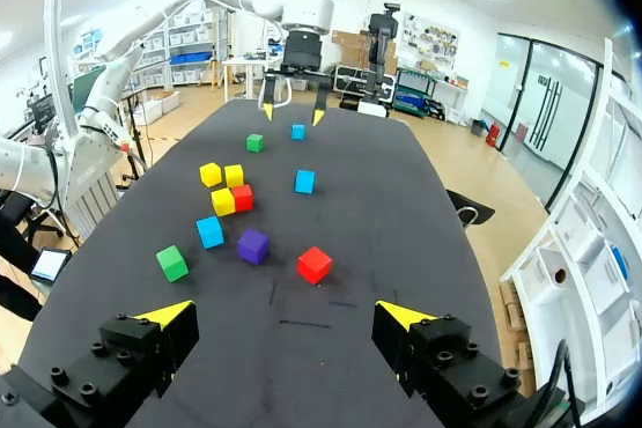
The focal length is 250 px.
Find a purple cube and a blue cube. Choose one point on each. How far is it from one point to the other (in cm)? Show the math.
Purple cube: at (252, 244), depth ≈ 30.5 cm
Blue cube: at (208, 227), depth ≈ 32.1 cm
Difference across the image ≈ 6.8 cm
Depth difference = 32.1 − 30.5 = 1.6 cm
Total distance = √(difference across the image² + depth difference²) = √(6.8² + 1.6²) = 7.0 cm
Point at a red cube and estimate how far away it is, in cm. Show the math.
Position in the image: (314, 265)
Edges: (303, 276), (325, 253)
Span in pixels = √((325 − 303)² + (276 − 253)²) = 32 px
Physical span ≈ 4.0 cm
Depth = focal length × physical span ÷ span in pixels = 250 × 4.0 ÷ 32 = 31.2 cm
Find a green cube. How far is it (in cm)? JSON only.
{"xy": [172, 263], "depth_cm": 27.0}
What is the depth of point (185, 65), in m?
3.747
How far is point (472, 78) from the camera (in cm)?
309.8
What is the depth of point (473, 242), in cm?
144.4
